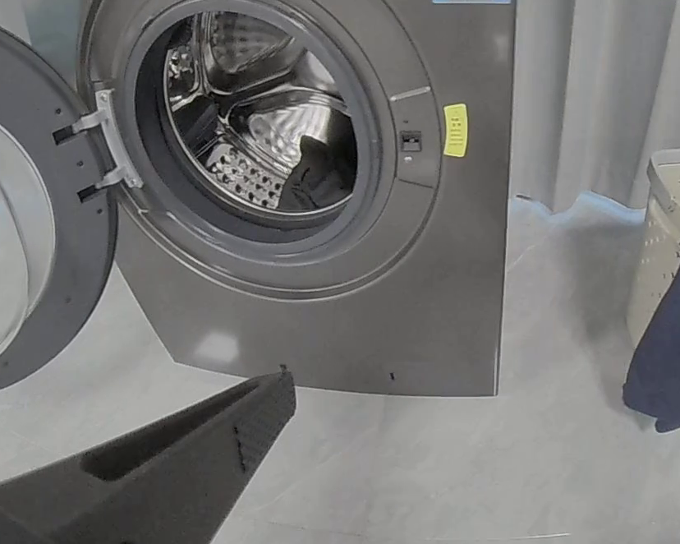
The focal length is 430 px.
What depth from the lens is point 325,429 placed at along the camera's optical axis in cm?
71.5

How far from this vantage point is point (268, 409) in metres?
0.109

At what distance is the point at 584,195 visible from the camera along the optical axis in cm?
101.8

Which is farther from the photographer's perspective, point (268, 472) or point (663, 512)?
point (268, 472)

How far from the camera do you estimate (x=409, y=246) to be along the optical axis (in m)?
0.491

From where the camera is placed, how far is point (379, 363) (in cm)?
66.0

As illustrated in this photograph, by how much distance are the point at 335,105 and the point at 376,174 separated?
12.46 inches

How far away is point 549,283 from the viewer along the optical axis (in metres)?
0.831

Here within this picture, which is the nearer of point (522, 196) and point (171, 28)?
point (171, 28)

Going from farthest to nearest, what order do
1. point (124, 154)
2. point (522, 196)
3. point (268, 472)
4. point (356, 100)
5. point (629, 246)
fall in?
point (522, 196)
point (629, 246)
point (268, 472)
point (124, 154)
point (356, 100)

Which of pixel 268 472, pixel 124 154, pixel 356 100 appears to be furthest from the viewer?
pixel 268 472

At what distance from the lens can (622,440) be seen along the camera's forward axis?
0.558 meters

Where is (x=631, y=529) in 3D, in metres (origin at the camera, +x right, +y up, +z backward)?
(0.352, -0.380, -0.466)

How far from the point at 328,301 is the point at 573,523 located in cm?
45.1

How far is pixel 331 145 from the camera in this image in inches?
29.31

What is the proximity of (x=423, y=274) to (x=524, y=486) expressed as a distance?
35.2 cm

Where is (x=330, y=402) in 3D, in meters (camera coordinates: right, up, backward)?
(-0.022, -0.219, -0.749)

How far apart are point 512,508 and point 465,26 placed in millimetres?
608

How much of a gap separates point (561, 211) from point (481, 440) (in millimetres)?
654

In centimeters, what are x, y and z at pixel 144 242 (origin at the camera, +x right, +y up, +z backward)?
(-28.3, 3.3, -62.9)

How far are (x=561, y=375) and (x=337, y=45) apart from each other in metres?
0.629

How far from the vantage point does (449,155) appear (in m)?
0.394
